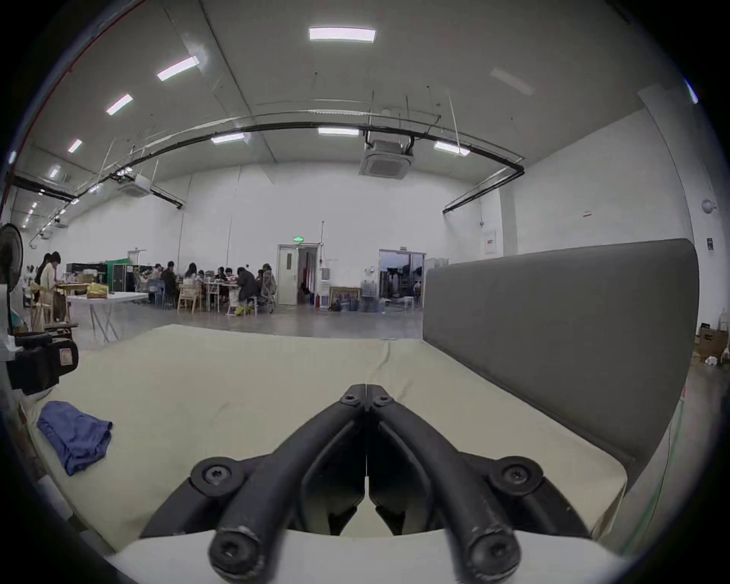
### Compare the point at column 288, row 274 with the point at column 543, row 276: which one is closer to the camera?
the point at column 543, row 276

### Compare the point at column 319, row 124 with the point at column 540, row 295: which one is closer to the camera?
the point at column 540, row 295

### Compare the point at column 457, row 384 with the point at column 248, row 318: which one is closer to the camera?
the point at column 457, row 384

### Would the point at column 284, row 398 be more than 30 cm from the camera in this shot? Return a boolean.
true

### Estimate the distance that separates the point at column 540, row 295 and the point at column 288, row 274.
~722.6 cm

